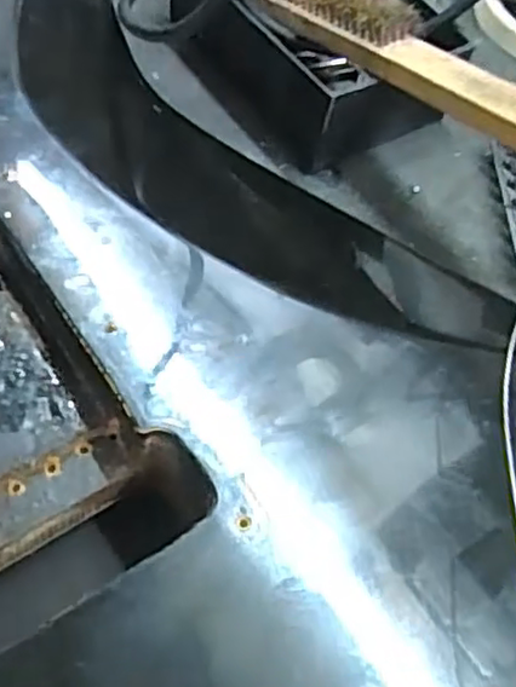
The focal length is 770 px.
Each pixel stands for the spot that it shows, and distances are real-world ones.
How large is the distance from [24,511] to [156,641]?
5.5 centimetres

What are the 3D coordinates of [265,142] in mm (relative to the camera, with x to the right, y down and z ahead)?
(2, -88, 327)

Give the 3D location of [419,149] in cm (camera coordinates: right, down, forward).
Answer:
(6.9, -8.6, 33.9)

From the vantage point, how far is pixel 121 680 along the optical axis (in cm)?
17.1

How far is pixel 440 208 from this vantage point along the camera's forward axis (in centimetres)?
32.4

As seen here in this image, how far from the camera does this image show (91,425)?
22.1cm

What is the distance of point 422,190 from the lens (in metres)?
0.326

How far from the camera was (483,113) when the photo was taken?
26.0 cm

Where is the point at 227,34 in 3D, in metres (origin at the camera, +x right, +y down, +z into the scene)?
(-0.015, -0.142, 0.342)

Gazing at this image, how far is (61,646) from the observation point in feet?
0.562

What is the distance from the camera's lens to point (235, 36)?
0.342 meters

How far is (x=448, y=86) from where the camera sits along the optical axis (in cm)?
27.0

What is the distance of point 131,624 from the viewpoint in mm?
177
